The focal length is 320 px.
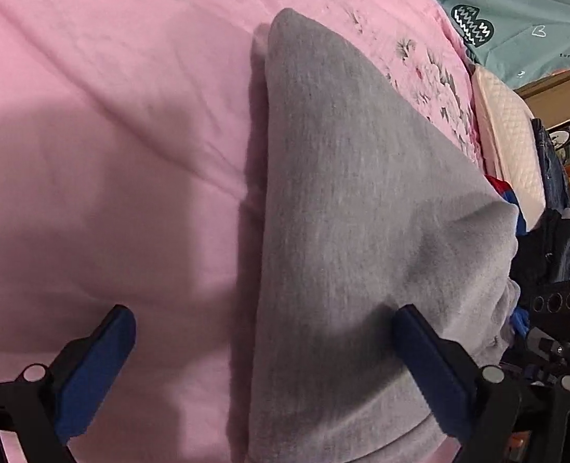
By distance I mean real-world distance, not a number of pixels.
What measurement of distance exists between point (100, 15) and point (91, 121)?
0.064 meters

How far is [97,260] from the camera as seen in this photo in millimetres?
108

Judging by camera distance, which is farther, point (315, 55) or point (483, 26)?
point (483, 26)

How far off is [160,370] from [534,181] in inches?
30.17

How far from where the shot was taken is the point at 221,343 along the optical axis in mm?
135

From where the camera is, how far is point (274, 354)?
116 mm

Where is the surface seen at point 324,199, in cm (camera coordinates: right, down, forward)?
(1.5, -1.2, 12.4)

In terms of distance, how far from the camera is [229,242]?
0.489 feet

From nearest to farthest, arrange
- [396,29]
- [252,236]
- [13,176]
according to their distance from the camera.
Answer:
[13,176], [252,236], [396,29]

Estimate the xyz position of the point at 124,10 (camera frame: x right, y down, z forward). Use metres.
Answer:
(-0.083, -0.117, 0.124)

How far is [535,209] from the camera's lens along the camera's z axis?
1.792ft

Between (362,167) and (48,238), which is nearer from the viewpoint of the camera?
(48,238)

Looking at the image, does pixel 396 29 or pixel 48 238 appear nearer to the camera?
pixel 48 238

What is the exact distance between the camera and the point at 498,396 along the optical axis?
2.34 inches

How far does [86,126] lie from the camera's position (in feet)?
0.363

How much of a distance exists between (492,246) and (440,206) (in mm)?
44

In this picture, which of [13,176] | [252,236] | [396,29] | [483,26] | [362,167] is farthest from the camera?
[483,26]

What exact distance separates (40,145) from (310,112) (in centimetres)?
11.6

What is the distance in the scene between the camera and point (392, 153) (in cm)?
14.4

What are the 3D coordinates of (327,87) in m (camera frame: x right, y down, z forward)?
(0.021, -0.066, 0.137)

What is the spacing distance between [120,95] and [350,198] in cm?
11.2

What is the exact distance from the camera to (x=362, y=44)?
0.896 feet

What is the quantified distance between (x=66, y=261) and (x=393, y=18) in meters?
0.440
